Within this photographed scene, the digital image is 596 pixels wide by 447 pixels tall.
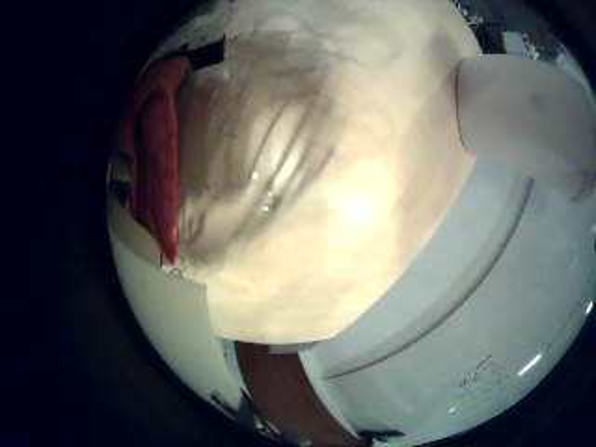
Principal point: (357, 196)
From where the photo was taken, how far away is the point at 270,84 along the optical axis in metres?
0.060

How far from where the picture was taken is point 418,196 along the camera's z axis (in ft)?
0.548

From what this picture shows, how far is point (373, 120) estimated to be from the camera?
0.101 metres

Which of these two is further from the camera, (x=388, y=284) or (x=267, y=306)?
(x=388, y=284)

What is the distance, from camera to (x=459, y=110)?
0.136m

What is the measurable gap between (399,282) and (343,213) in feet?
2.327

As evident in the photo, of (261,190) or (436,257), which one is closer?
(261,190)

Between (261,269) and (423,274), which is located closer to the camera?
(261,269)

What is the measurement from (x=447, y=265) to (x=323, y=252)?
2.112ft

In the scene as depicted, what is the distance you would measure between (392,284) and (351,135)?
11.26 inches

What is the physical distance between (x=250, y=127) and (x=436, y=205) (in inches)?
9.47

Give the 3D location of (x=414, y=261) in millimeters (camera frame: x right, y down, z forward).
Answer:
(285, 324, 629)

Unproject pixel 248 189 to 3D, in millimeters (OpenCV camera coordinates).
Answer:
(-73, -5, 79)

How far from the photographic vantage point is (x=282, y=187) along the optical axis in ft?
0.296

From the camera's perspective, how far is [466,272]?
45.6 cm

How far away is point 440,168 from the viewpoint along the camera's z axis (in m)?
0.168

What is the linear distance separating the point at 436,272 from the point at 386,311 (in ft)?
1.161

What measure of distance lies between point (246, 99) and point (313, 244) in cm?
12.4

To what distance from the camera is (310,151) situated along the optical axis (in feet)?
0.294

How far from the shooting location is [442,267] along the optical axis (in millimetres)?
536

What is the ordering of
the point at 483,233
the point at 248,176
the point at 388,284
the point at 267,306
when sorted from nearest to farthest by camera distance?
the point at 248,176, the point at 267,306, the point at 388,284, the point at 483,233

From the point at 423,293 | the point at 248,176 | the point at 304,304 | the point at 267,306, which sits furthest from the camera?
the point at 423,293

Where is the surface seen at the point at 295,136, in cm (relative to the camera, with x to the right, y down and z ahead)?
(-4.0, -3.9, 8.1)
